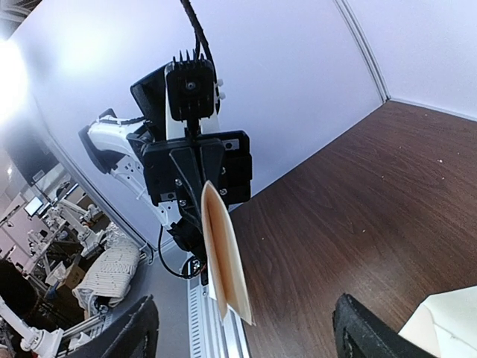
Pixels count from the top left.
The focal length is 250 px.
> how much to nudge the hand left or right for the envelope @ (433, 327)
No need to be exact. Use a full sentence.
Laterally, the envelope @ (433, 327) lies away from the gripper tips by 25cm to the right.
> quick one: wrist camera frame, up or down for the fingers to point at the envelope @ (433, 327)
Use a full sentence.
In the wrist camera image, pointing straight at the envelope @ (433, 327) requires the gripper to move down.
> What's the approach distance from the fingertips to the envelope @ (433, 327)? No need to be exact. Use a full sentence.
The envelope @ (433, 327) lies ahead of the gripper tips, along the gripper axis, by 7cm.
